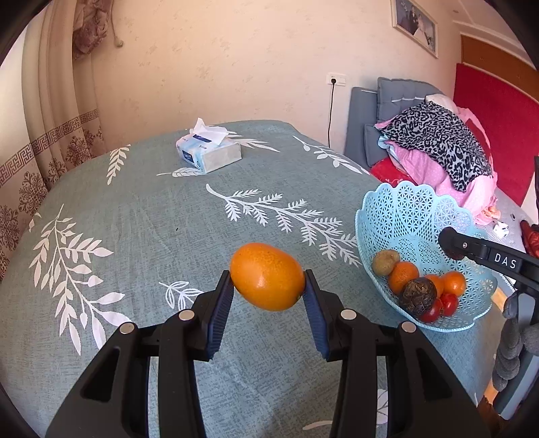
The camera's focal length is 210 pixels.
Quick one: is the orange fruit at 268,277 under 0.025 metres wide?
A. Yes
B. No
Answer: B. No
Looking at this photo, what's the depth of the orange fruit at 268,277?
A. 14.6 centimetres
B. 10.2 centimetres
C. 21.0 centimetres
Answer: B. 10.2 centimetres
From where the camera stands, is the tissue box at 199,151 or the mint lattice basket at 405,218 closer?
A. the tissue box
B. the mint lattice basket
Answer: B. the mint lattice basket
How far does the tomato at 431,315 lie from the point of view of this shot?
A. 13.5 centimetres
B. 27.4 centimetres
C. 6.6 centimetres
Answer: A. 13.5 centimetres
